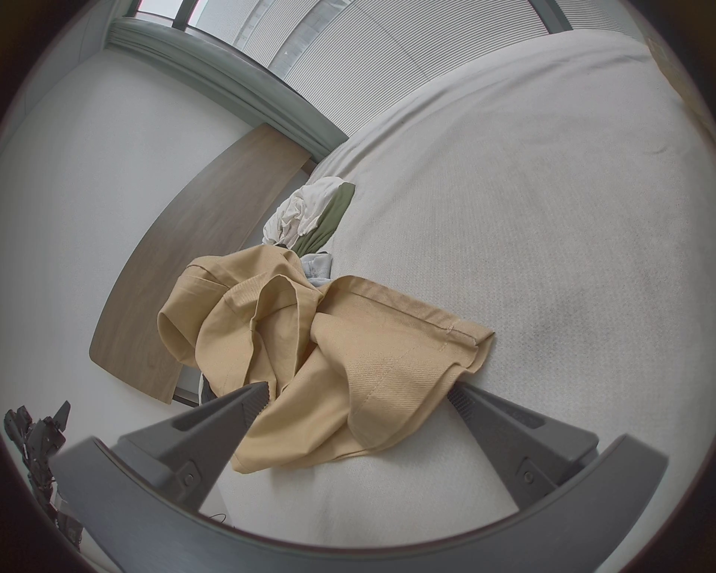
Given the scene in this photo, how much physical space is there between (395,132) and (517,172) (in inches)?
14.39

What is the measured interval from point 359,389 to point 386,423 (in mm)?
20

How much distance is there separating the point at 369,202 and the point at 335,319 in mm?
200

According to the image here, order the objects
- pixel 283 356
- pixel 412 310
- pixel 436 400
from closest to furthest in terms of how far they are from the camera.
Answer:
pixel 436 400 < pixel 412 310 < pixel 283 356

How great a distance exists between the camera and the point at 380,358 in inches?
3.24

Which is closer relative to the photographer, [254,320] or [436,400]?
[436,400]

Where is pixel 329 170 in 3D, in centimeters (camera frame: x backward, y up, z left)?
(-64.9, 43.3, 10.0)

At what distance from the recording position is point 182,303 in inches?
7.19

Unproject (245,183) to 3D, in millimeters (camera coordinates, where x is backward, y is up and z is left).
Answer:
(-808, 511, 548)

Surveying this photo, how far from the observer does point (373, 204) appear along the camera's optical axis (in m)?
0.257

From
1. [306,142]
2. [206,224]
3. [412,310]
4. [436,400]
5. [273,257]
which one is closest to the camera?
[436,400]

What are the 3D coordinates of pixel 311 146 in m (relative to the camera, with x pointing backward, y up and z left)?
(-1.023, 0.872, 0.277)

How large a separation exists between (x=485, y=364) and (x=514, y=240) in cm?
7.7

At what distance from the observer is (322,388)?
13.3cm

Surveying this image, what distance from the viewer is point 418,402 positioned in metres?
0.068

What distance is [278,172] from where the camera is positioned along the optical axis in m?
0.931

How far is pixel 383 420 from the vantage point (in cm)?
7.4

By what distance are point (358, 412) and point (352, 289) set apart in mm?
115

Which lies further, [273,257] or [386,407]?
[273,257]

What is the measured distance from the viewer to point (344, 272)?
0.221m

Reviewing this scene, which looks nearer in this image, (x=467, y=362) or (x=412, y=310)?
(x=467, y=362)

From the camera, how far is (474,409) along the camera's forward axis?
65 mm
